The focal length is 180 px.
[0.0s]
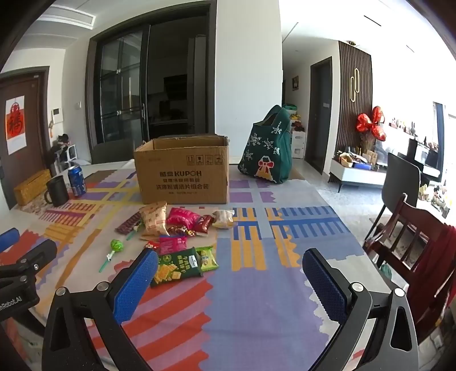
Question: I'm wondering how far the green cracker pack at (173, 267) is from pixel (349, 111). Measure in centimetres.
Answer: 283.0 centimeters

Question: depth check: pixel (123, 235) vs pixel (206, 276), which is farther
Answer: Pixel (123, 235)

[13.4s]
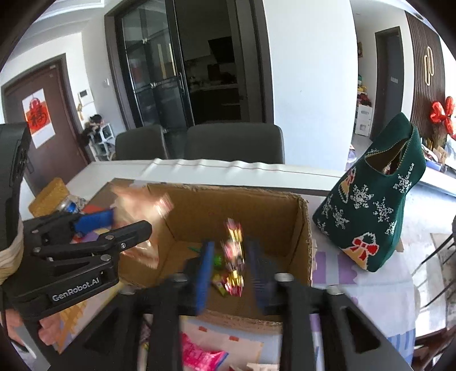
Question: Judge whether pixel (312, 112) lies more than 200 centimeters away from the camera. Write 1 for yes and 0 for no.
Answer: 0

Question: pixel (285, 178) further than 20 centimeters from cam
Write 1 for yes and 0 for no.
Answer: 1

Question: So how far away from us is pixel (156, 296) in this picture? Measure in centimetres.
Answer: 6.8 centimeters

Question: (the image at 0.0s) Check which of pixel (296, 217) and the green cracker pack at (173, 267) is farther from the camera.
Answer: Pixel (296, 217)

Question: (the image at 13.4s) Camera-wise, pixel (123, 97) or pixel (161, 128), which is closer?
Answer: Pixel (161, 128)

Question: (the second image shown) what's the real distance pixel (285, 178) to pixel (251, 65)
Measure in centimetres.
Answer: 113.7 centimeters

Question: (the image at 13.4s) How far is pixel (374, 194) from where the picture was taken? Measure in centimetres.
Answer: 18.4 centimeters

